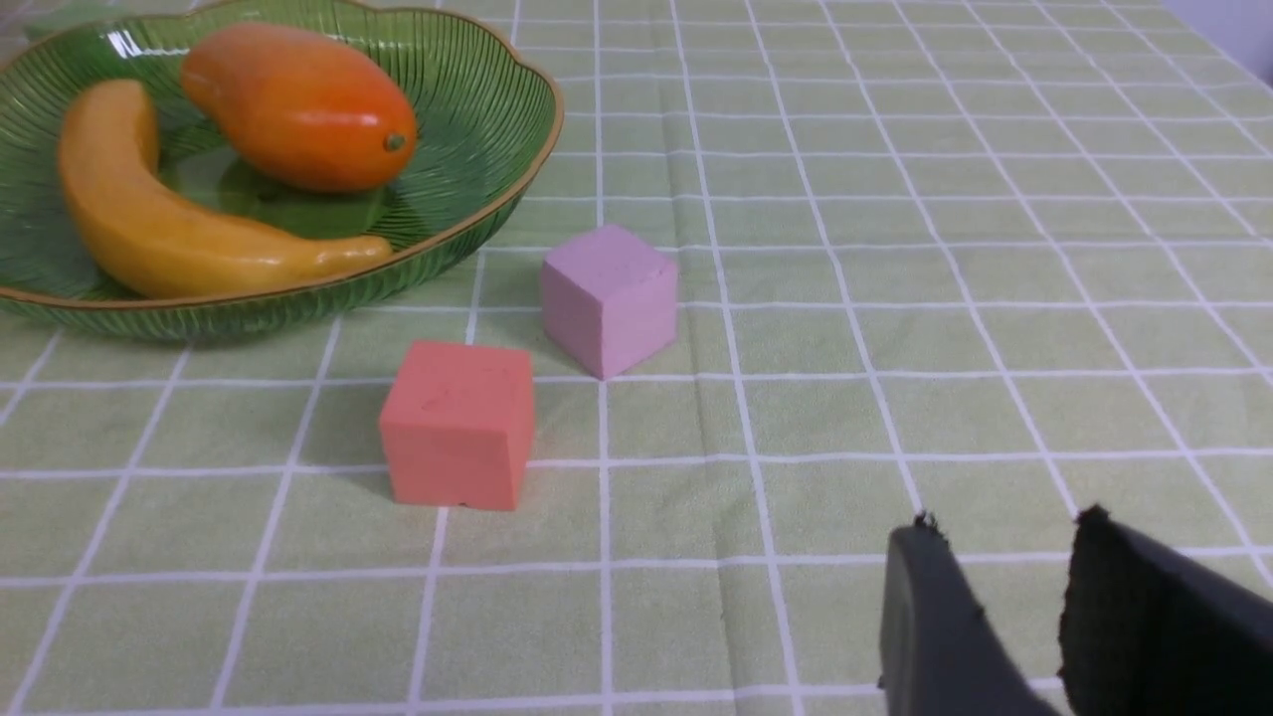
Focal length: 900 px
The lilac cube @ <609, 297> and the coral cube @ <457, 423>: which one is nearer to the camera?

The coral cube

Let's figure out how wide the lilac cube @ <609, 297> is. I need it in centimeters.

5.5 centimeters

